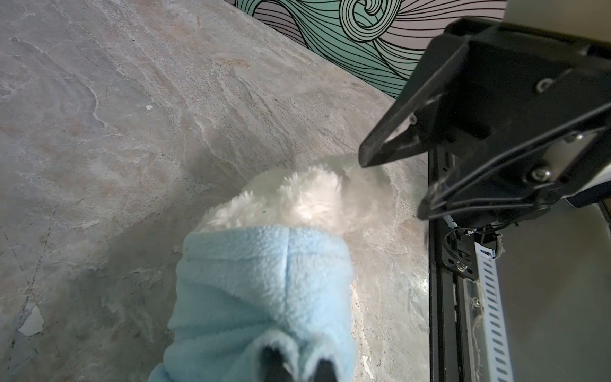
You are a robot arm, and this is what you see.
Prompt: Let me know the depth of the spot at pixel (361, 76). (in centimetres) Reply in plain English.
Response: Along the camera's viewing axis, the spot at pixel (361, 76) is 60.6 cm out.

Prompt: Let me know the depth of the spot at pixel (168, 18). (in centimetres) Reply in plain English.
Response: Along the camera's viewing axis, the spot at pixel (168, 18) is 40.7 cm out.

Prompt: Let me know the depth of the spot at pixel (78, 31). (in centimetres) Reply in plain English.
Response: Along the camera's viewing axis, the spot at pixel (78, 31) is 33.0 cm out.

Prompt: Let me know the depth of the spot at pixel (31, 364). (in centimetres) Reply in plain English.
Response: Along the camera's viewing axis, the spot at pixel (31, 364) is 17.0 cm out.

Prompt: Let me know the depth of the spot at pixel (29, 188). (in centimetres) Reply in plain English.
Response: Along the camera's viewing axis, the spot at pixel (29, 188) is 22.3 cm out.

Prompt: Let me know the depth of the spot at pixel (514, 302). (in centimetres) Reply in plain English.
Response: Along the camera's viewing axis, the spot at pixel (514, 302) is 38.1 cm out.

